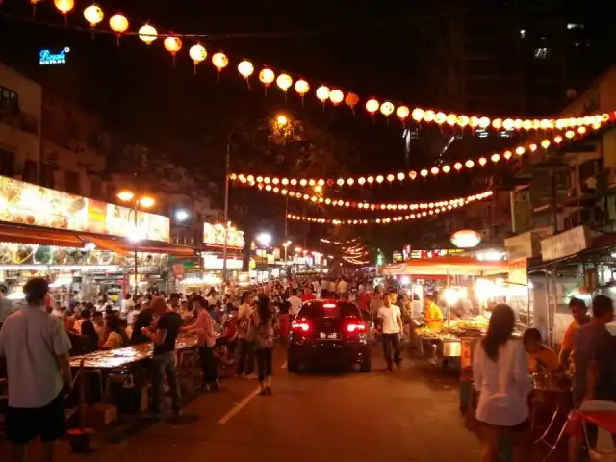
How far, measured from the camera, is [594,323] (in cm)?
663

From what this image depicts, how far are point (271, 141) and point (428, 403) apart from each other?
1857 cm

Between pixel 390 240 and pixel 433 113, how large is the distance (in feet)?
120

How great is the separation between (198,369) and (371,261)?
51931 millimetres

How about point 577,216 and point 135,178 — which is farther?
point 135,178

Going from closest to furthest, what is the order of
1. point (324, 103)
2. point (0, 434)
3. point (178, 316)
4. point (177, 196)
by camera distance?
point (0, 434) → point (178, 316) → point (324, 103) → point (177, 196)

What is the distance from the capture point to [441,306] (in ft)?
81.2

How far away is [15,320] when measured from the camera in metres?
5.84

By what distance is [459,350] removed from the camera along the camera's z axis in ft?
45.4

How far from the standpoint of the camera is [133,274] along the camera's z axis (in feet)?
77.0

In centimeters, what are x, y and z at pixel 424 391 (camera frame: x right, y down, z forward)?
(237, 325, 1224)

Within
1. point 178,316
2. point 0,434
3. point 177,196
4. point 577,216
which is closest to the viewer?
point 0,434

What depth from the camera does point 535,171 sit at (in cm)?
2520

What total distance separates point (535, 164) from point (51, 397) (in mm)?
21747

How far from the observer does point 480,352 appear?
5.35 meters

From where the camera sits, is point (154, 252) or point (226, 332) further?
point (154, 252)

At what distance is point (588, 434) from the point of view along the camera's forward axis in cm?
729

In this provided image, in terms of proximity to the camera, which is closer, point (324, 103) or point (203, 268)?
point (324, 103)

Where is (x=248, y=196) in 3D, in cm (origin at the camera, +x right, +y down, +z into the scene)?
(-360, -208, 3666)

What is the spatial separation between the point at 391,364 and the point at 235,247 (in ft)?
74.7

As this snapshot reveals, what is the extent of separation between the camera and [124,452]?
25.3 ft

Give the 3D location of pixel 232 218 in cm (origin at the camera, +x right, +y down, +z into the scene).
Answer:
(-482, -77, 3847)

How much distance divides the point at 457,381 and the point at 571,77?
7198cm
